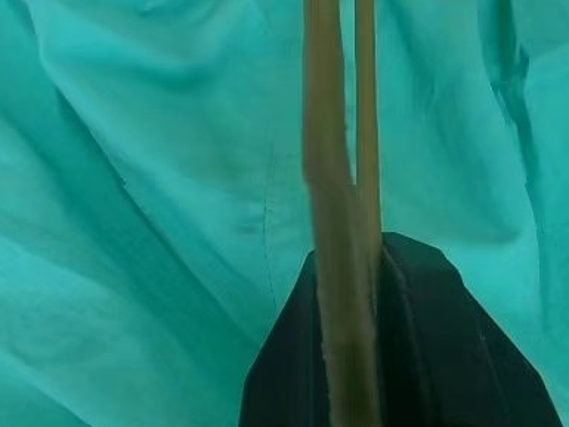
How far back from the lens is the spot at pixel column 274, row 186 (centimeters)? It's about 15.0 cm away.
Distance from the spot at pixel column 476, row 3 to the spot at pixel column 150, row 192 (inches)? Straight line: 4.5 in.
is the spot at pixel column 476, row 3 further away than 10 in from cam no
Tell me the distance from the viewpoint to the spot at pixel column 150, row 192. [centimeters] 15.5 cm.
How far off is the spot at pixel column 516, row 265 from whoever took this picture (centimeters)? It's 13.8 cm away.
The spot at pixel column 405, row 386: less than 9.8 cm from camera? yes
